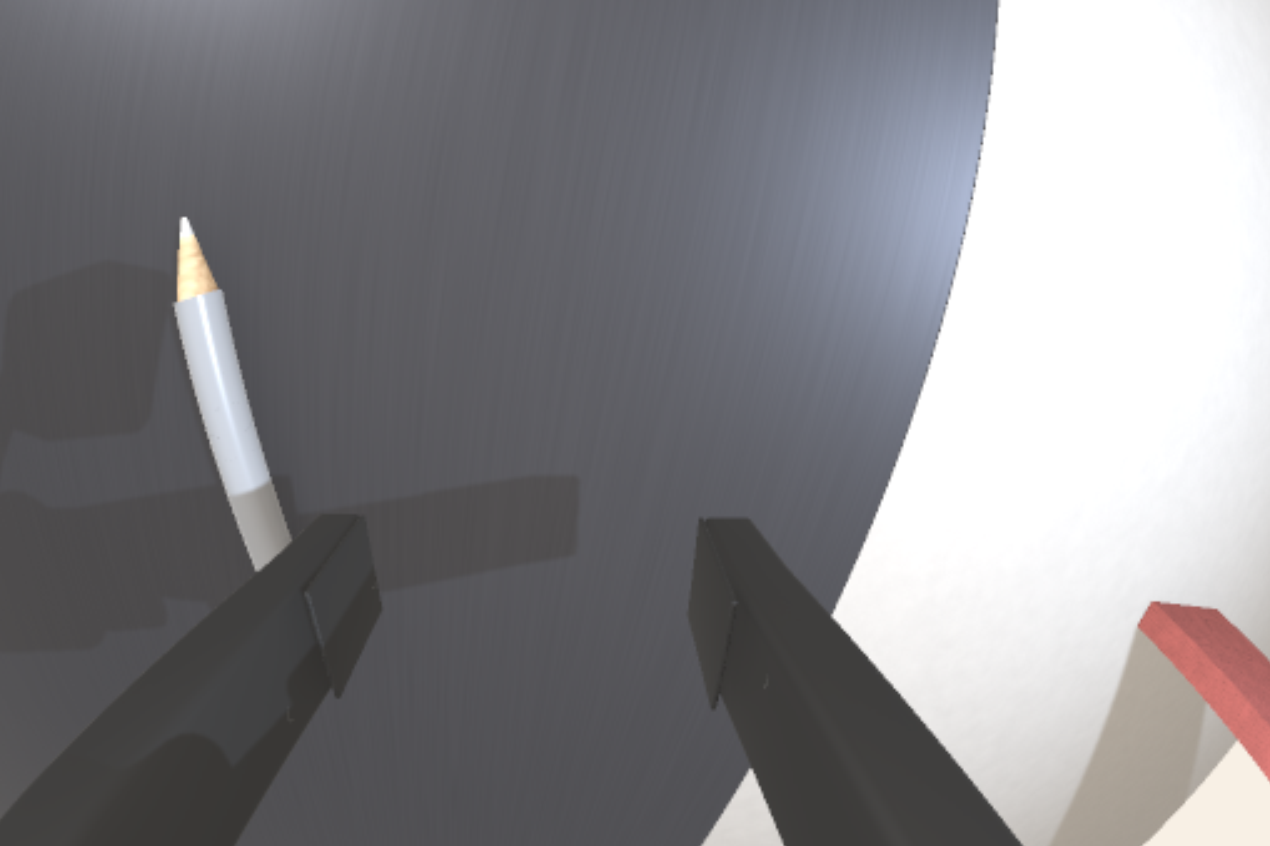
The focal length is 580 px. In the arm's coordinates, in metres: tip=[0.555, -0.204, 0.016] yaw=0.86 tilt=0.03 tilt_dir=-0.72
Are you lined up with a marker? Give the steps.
Marker: pixel (225, 403)
Where the gripper would land: (541, 491)
Offset right in the image ≈ -0.077 m
Offset up in the image ≈ 0.028 m
Image right, in the arm's axes = (cos(yaw), sin(yaw)) = (cos(0.86), sin(0.86)) = (0.652, 0.758)
Image up, in the arm's axes = (-sin(yaw), cos(yaw)) = (-0.758, 0.652)
Move = offset right · image right + offset up · image up = -0.077 · (0.652, 0.758) + 0.028 · (-0.758, 0.652) = (-0.071, -0.040) m
New position = tip + move = (0.555, -0.204) + (-0.071, -0.040) = (0.484, -0.244) m
Length of the move = √((-0.071)² + (-0.040)²) = 0.081 m
Lined up (within 0.02 m)? 0.081 ≥ 0.02, so no
